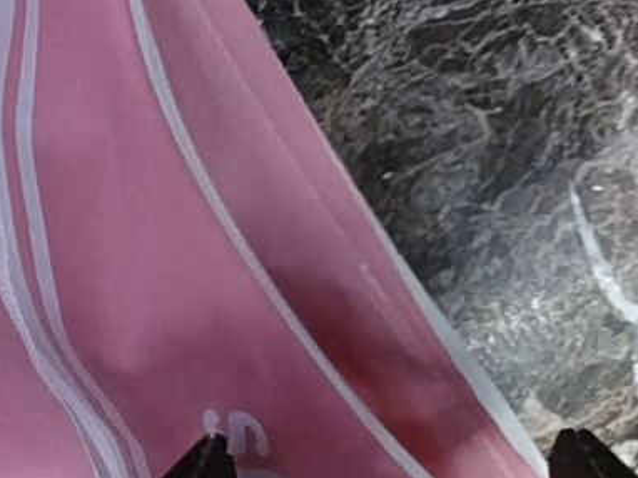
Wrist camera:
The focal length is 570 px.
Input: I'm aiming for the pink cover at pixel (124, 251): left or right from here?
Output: left
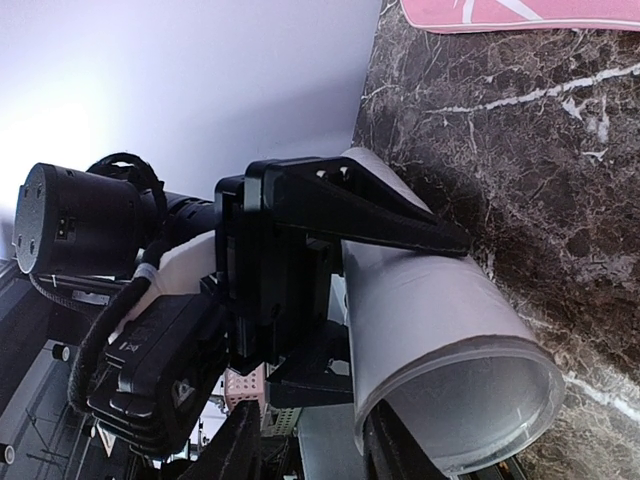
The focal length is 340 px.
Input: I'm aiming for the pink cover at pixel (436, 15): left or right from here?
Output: right
